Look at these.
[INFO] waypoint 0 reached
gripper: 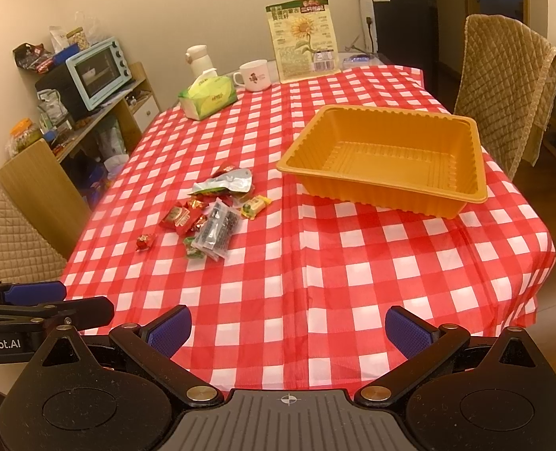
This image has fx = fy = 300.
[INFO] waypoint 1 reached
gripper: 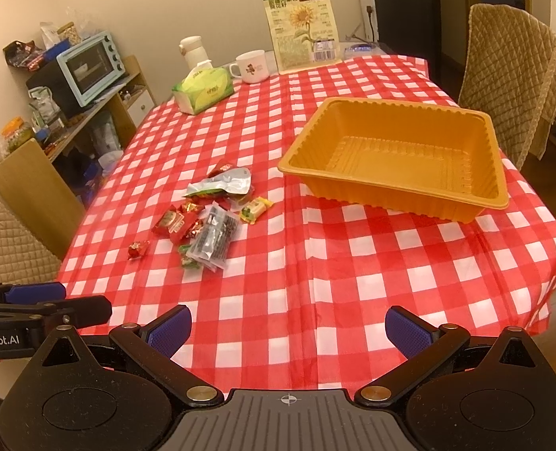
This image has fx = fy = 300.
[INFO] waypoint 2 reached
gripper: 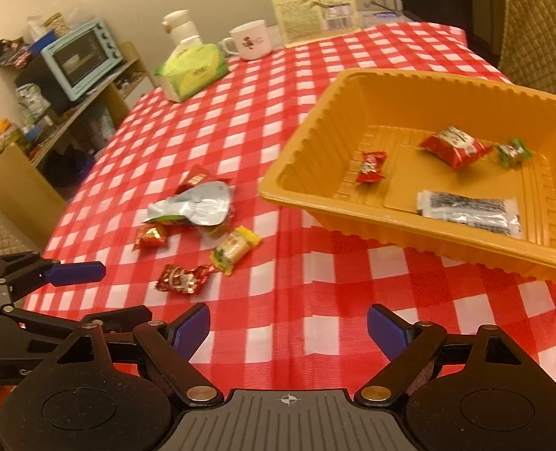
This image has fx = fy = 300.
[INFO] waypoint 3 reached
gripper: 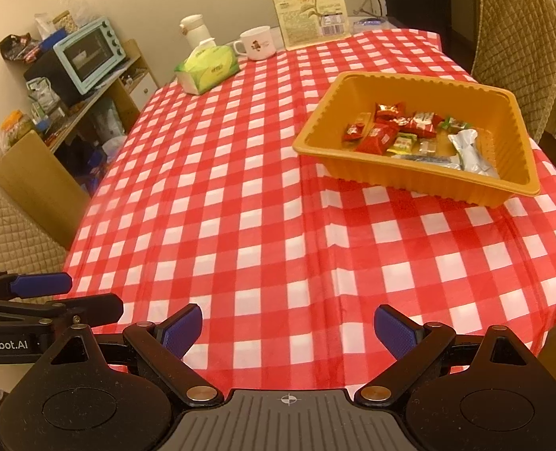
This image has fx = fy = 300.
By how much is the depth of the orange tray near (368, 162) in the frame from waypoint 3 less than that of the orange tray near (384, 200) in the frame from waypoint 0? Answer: 2.7 in
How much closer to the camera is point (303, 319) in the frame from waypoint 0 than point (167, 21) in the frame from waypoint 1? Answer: 35.1 in
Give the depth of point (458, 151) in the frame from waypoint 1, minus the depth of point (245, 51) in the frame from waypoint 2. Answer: -7.6 in
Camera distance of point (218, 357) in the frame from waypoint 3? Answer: 10.5 in
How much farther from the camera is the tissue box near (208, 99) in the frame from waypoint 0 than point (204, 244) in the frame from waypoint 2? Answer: 17.9 in
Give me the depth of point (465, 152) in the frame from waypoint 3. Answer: 12.3 in
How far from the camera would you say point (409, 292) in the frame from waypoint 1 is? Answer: 11.0 in
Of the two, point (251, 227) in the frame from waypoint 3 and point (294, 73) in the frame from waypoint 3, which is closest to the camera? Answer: point (251, 227) in the frame from waypoint 3
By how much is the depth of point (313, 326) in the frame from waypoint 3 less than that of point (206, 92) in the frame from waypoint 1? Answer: 17.3 in
